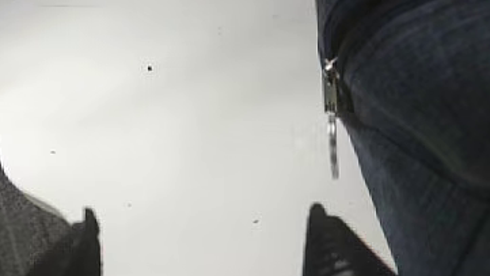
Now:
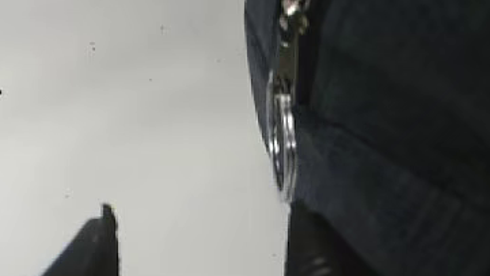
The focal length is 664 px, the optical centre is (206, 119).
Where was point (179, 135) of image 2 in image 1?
[284, 106]
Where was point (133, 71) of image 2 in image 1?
[251, 51]
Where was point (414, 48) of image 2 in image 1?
[390, 104]
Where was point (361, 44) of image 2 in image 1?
[366, 94]
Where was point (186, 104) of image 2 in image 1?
[291, 80]
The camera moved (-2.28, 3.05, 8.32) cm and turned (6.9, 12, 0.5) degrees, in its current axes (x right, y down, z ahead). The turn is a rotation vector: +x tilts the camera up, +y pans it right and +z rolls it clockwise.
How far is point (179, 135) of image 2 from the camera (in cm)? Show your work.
Same point in image 1: (284, 106)
Lens distortion: small
Corrected for the turn = (284, 106) rotated by (-6.9, -12, -0.5) degrees = (145, 186)
Parallax in y = 186 - 135 = 51 px
Pixels from centre = 186 - 119 = 67 px
Depth = (focal length · move down - pixels from centre · move ahead) / parallax = (664 · 3.05 - 67 · 8.32) / 51 = (2025.2 - 557.44) / 51 = 1467.76 / 51 = 28.8 cm
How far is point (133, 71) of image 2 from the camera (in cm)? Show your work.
Same point in image 1: (251, 51)
Lens distortion: small
Corrected for the turn = (251, 51) rotated by (-6.9, -12, -0.5) degrees = (111, 131)
Parallax in y = 131 - 71 = 60 px
Pixels from centre = 131 - 119 = 12 px
Depth = (focal length · move down - pixels from centre · move ahead) / parallax = (664 · 3.05 - 12 · 8.32) / 60 = (2025.2 - 99.84) / 60 = 1925.36 / 60 = 32.1 cm
